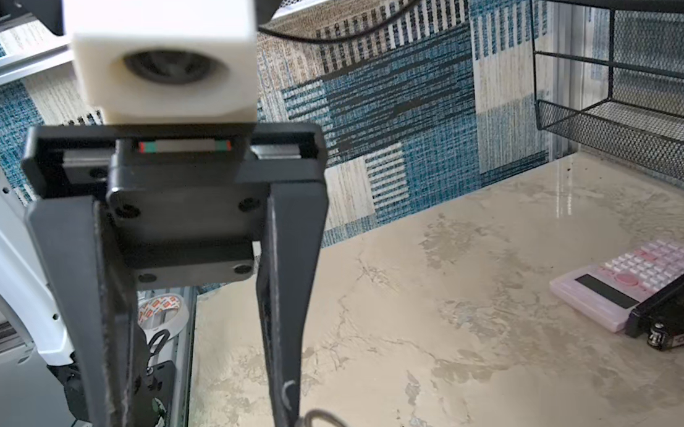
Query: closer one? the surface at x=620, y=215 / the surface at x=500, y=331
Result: The surface at x=500, y=331.
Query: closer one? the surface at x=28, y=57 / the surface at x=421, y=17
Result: The surface at x=28, y=57.
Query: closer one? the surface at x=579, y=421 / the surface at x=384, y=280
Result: The surface at x=579, y=421.
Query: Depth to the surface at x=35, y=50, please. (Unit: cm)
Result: 54.9 centimeters.
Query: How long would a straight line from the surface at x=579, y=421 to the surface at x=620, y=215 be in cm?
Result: 32.8 centimeters.
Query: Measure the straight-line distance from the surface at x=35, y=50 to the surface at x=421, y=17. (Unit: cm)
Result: 56.6 centimeters.
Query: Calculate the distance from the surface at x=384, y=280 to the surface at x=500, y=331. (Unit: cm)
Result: 17.3 centimeters.
